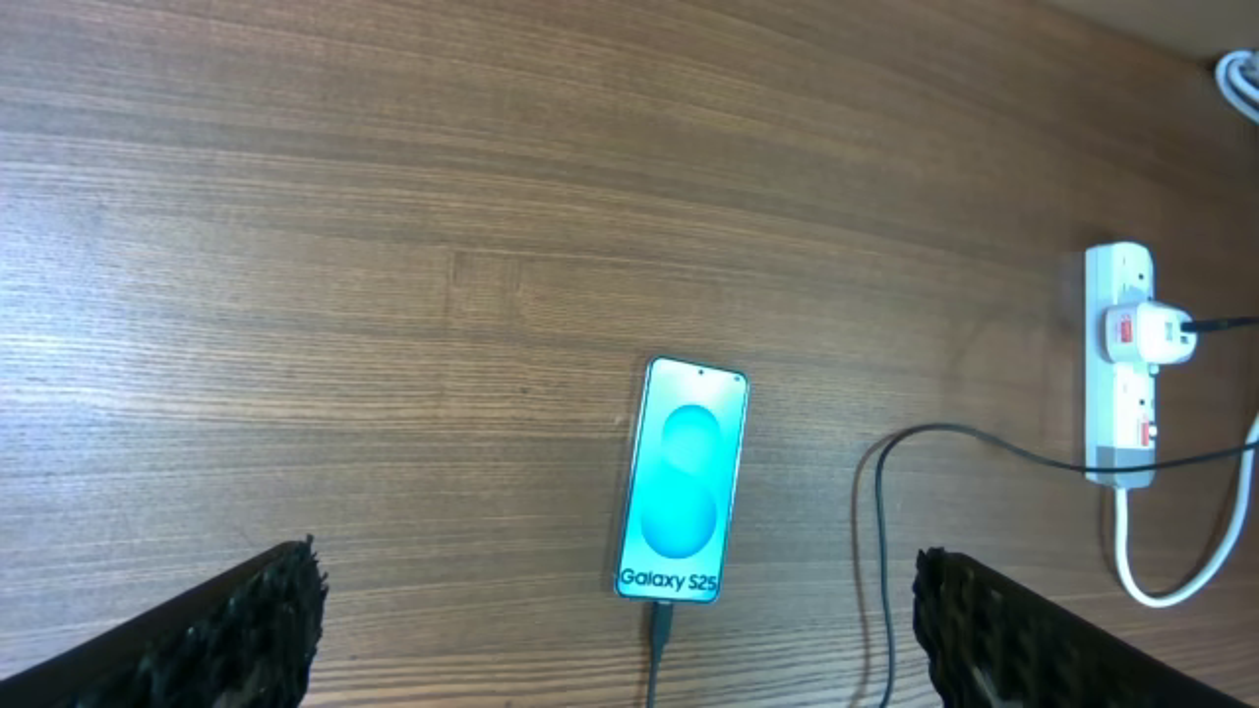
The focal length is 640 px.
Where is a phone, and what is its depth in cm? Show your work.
Pixel: (679, 500)
Opposite edges: (666, 599), (699, 365)
Span in the image = √((699 - 666)² + (599 - 365)²) = 236 px
Real span ≈ 14.4 cm
Distance from the camera = focal length × real span / span in the image = 640 × 14.4 / 236 = 39.1 cm
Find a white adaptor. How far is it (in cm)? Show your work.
Pixel: (1134, 337)
Opposite edges: (1140, 246), (1140, 463)
Span in the image = 463 - 246 = 217 px
Real span ≈ 18.3 cm
Distance from the camera = focal length × real span / span in the image = 640 × 18.3 / 217 = 54.0 cm
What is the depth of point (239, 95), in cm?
32.8
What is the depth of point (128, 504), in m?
0.299
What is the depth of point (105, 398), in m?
0.299
